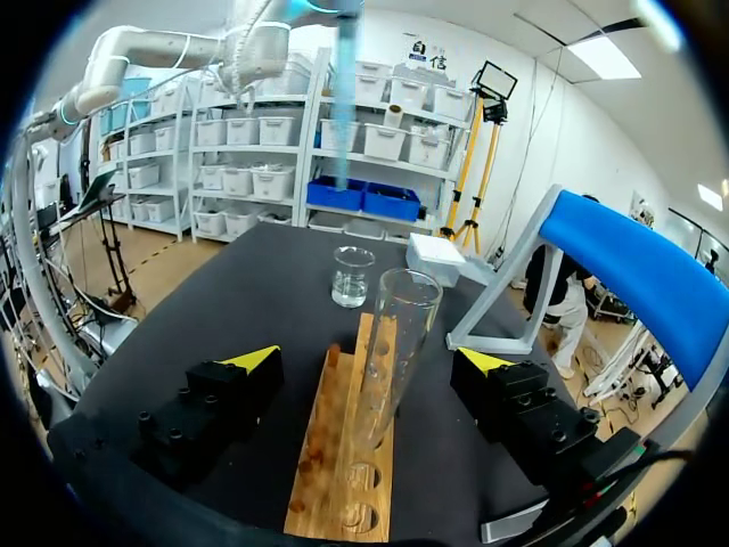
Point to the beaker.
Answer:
(351, 277)

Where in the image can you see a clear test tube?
(393, 343)

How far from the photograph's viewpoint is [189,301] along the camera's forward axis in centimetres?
31.4

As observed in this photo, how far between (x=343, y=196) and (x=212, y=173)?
1.275 m

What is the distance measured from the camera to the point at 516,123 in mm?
1784

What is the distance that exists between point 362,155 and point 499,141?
144.0 centimetres

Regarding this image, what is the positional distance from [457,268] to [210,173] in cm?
221.4

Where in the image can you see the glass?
(370, 359)

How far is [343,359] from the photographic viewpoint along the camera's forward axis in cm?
27.6

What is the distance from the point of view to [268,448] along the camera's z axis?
16.5 cm

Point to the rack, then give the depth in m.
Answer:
[347, 457], 0.114 m

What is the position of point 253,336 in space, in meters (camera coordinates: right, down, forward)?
(-0.158, 0.097, 0.292)

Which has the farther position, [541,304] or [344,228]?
[344,228]

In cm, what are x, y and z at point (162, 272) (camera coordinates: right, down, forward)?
(-172.7, 5.7, 145.1)

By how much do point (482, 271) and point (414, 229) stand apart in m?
1.686

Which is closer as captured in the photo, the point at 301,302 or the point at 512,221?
the point at 301,302

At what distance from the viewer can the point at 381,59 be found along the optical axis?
5.315 ft

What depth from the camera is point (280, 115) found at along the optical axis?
184.5 cm

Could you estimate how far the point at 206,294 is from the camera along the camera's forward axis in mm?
340

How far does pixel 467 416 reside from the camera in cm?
22.8

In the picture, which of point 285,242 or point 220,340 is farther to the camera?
point 285,242
